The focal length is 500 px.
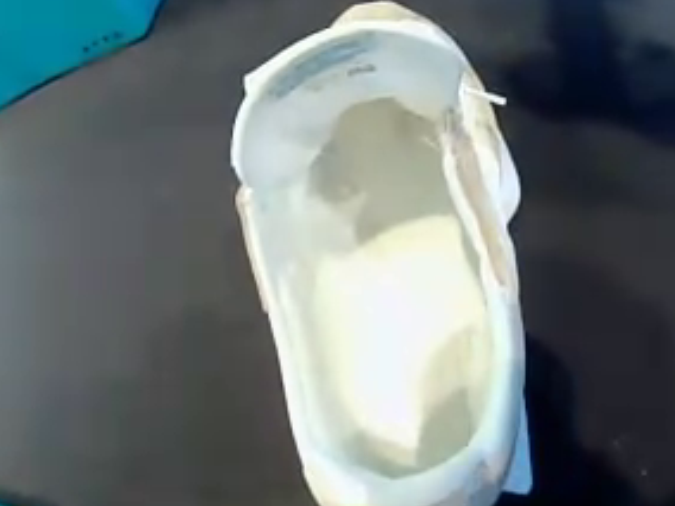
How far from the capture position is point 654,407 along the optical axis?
0.663ft

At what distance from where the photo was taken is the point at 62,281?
1.129 ft

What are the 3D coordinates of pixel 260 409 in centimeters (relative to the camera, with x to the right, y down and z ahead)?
(-4.4, 8.3, 26.2)

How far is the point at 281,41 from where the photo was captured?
36.4 cm

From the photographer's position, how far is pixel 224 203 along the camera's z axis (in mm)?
319

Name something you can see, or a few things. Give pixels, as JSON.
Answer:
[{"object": "shoe", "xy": [383, 305]}]

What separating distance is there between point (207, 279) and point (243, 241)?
0.031 meters

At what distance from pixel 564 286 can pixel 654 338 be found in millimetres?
55

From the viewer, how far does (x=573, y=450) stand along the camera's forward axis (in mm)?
207

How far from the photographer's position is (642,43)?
281 mm

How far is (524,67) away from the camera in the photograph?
11.64 inches

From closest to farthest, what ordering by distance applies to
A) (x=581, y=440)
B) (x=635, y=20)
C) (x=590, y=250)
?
(x=581, y=440) < (x=590, y=250) < (x=635, y=20)

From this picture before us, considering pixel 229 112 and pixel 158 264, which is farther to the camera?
pixel 229 112

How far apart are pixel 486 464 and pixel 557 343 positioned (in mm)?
122

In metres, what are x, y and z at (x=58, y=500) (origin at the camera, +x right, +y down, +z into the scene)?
(-0.207, 0.156, 0.284)

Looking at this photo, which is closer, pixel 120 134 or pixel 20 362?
pixel 20 362

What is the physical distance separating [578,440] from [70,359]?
0.327m

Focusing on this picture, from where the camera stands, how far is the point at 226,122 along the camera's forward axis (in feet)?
1.134
